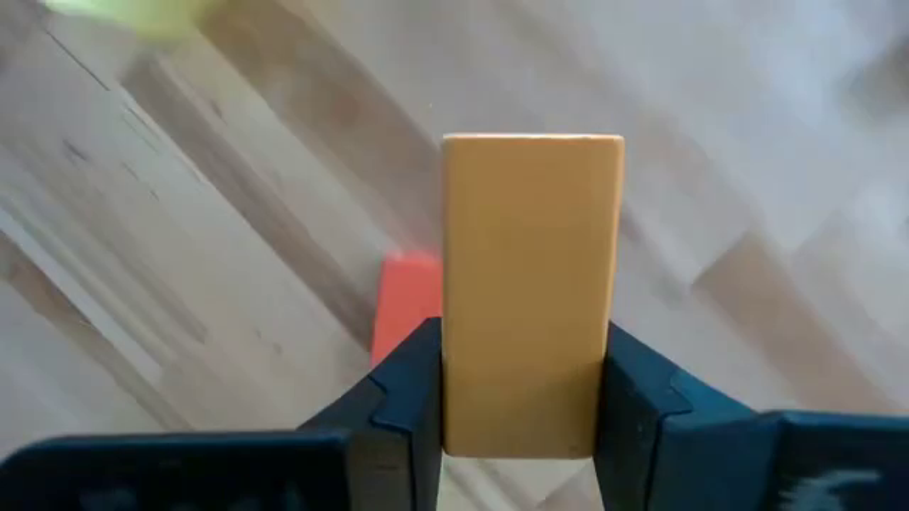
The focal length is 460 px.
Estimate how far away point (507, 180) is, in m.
0.075
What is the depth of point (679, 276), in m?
0.213
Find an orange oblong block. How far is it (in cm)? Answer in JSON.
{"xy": [531, 183], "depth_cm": 7.5}
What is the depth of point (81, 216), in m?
0.214
